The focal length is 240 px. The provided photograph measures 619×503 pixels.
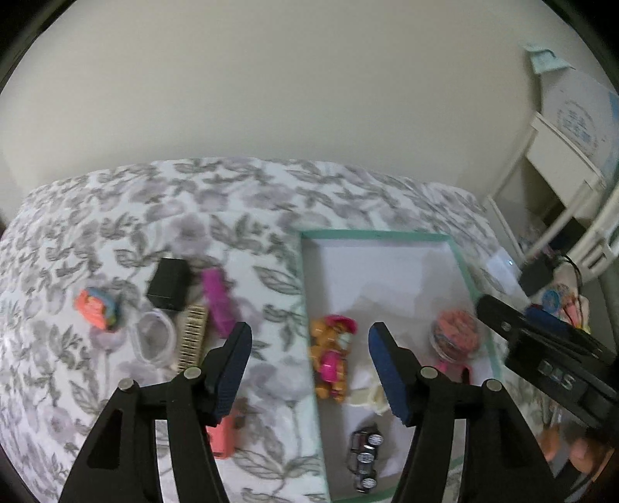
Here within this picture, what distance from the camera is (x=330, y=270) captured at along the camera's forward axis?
10.86 inches

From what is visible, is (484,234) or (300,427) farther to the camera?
(484,234)

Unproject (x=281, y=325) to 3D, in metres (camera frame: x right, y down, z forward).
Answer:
(-0.027, 0.061, 0.236)

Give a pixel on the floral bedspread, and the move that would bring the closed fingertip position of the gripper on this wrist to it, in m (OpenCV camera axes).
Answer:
[116,217], offset (-0.305, -0.112, 0.151)

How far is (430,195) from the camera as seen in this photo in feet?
1.32

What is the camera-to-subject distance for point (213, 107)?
313 mm

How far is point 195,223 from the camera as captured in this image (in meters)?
0.29

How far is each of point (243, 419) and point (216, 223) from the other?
233 millimetres

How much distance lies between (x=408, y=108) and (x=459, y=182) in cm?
22.2

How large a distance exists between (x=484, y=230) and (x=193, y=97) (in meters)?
0.59

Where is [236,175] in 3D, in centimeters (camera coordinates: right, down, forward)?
(-11.7, -14.7, 35.4)

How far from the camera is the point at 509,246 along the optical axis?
395mm

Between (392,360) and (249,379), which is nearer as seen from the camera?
(392,360)

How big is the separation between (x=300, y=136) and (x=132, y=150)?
34.5 cm

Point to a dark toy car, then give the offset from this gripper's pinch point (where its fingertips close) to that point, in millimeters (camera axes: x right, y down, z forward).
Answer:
(364, 461), offset (47, 127, 14)

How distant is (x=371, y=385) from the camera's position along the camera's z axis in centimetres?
20.9

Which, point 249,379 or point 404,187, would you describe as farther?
point 404,187

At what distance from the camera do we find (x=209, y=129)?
344mm

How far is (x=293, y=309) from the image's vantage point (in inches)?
9.76
